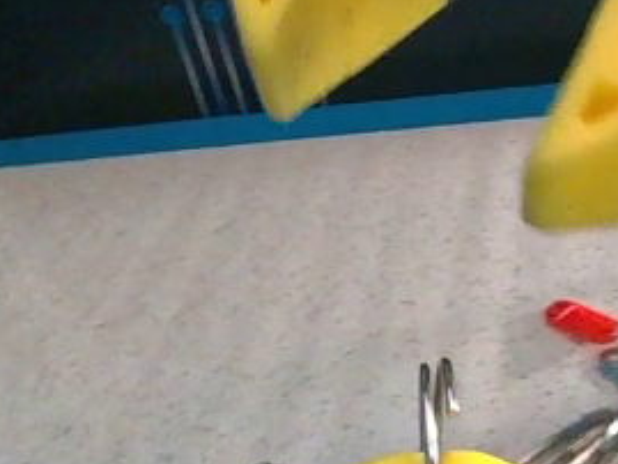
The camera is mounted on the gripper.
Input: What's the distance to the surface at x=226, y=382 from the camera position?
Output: 497mm.
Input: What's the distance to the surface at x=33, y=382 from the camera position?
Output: 543mm.
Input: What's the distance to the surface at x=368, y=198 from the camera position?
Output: 611mm.
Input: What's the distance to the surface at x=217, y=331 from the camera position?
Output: 537mm.
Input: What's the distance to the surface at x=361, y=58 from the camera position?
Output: 154mm.
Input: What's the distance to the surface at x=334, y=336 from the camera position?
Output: 505mm.
